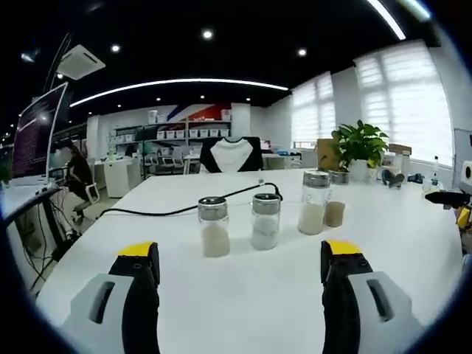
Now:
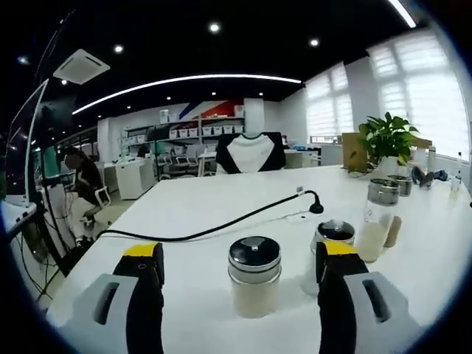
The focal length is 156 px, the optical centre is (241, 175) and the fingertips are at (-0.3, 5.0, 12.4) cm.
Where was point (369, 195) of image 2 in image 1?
[306, 181]
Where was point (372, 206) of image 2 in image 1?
[309, 190]
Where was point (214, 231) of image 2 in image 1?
[190, 209]
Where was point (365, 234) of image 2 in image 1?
[308, 214]
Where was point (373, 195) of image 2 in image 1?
[307, 181]
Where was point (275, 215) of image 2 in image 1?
[241, 201]
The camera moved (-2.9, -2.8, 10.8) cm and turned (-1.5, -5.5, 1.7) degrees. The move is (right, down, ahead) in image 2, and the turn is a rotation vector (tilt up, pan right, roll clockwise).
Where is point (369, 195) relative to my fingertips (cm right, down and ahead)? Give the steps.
In image 1: (306, 181)
Lens distortion: too large to triangulate
Depth by eye ~ 15.8 cm
Right of the camera ~ 17.6 cm
Down from the camera ~ 2.8 cm
From the fingertips = (right, down, depth) - fingertips = (17.6, 2.8, 15.8) - (-0.3, 5.0, 12.4) = (17.9, -2.2, 3.4) cm
Would closing now pinch that exact spot? no
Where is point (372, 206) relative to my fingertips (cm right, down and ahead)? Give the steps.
In image 1: (309, 190)
Lens distortion: too large to triangulate
Depth by eye ~ 14.9 cm
Right of the camera ~ 17.4 cm
Down from the camera ~ 4.1 cm
From the fingertips = (right, down, depth) - fingertips = (17.4, 4.1, 14.9) - (-0.3, 5.0, 12.4) = (17.7, -0.9, 2.5) cm
Would closing now pinch that exact spot? no
